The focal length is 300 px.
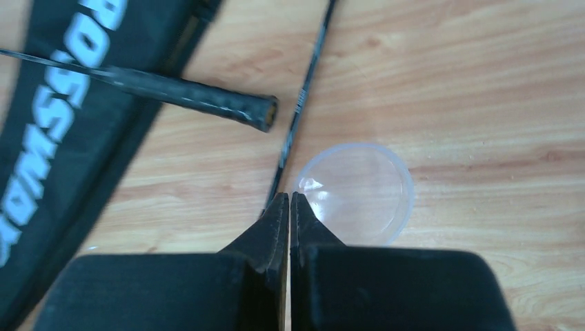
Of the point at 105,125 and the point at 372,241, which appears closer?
the point at 372,241

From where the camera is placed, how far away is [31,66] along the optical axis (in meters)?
0.328

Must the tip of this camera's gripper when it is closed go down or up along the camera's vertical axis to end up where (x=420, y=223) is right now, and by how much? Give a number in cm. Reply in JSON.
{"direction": "down", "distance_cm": 3.0}

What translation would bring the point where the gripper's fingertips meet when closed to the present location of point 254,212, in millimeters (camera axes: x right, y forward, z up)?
(-26, 125, -27)

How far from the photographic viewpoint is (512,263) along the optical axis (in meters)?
0.223

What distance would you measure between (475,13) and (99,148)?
36.6 centimetres

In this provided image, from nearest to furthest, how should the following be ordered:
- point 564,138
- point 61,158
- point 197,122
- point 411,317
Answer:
point 411,317 → point 564,138 → point 197,122 → point 61,158

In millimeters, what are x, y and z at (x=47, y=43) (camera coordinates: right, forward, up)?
(-270, 326, 134)

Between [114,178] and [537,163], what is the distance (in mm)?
380

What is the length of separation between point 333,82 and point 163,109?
171 millimetres

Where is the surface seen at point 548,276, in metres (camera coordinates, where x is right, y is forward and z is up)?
(0.192, 0.217, -0.084)

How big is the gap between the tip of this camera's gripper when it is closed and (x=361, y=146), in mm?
125

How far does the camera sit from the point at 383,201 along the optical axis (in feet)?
0.808

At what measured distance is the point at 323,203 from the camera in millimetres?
258

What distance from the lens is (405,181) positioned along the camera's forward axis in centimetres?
24.2

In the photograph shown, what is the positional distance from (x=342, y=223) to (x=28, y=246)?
0.341m

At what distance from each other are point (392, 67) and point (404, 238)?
0.141 meters

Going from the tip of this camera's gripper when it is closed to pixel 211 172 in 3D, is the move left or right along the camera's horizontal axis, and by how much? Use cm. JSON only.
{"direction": "left", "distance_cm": 6.9}

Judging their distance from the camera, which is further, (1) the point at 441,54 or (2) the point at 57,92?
(2) the point at 57,92

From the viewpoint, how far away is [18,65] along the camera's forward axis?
336 millimetres

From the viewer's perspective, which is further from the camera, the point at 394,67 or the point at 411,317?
the point at 394,67

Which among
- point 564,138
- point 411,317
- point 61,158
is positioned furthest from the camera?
point 61,158

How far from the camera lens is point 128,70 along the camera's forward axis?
28.0 cm

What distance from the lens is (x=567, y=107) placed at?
0.703 feet

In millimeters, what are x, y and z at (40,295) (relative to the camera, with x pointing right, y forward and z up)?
(-284, 334, -150)

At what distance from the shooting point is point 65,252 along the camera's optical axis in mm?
322

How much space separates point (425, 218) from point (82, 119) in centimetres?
35.0
